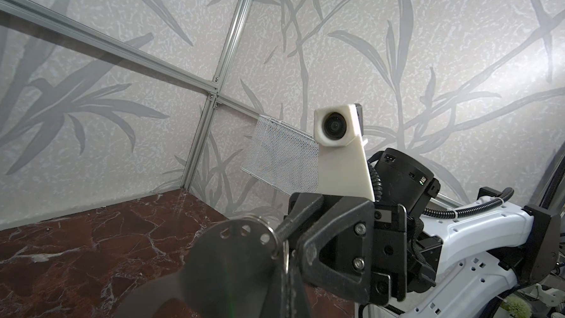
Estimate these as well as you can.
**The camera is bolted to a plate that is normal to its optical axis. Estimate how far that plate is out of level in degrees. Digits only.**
79

